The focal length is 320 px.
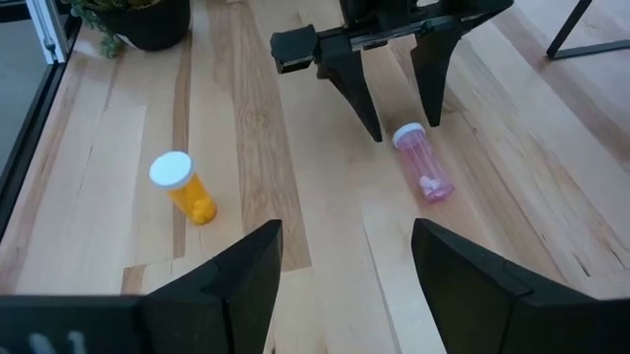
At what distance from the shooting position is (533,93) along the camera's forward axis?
0.308m

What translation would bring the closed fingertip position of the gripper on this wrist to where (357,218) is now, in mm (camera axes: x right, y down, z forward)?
(18, 12, 134)

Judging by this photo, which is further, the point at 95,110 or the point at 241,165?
the point at 95,110

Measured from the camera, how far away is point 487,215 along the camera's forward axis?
0.787ft

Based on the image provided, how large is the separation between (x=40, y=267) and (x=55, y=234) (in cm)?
2.6

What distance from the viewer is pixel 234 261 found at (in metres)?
0.073

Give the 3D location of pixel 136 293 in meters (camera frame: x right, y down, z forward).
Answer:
(-0.126, 0.079, 0.218)

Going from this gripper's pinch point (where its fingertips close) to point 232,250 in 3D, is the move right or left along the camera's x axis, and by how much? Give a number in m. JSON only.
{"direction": "left", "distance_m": 0.032}

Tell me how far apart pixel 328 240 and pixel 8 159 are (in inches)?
11.83

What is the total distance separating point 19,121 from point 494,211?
446 millimetres

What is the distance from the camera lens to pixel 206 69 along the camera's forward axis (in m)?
0.350

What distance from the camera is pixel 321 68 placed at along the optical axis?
24.4 centimetres

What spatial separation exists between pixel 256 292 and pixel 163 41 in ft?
1.229

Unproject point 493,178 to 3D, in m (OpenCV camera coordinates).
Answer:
(0.141, 0.000, 0.258)

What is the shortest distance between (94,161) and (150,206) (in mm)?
80

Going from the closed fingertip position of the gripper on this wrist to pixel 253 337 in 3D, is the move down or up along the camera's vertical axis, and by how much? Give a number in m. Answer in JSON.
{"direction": "down", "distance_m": 0.019}

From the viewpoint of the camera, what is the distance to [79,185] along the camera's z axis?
270 millimetres

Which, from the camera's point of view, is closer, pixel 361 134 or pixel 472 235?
pixel 472 235

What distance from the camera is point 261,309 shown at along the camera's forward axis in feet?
0.262

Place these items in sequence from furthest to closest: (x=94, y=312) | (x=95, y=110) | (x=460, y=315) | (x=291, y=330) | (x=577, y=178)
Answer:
(x=95, y=110) → (x=577, y=178) → (x=291, y=330) → (x=460, y=315) → (x=94, y=312)

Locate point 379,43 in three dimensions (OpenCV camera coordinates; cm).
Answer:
(4.9, -11.0, 26.1)

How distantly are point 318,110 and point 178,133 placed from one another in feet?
0.438

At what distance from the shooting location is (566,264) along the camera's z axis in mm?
218

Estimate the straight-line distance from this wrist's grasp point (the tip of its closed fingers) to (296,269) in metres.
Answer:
0.126

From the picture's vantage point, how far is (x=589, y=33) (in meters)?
0.356

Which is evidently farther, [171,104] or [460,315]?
[171,104]

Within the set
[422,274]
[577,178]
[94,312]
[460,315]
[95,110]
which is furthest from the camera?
[95,110]
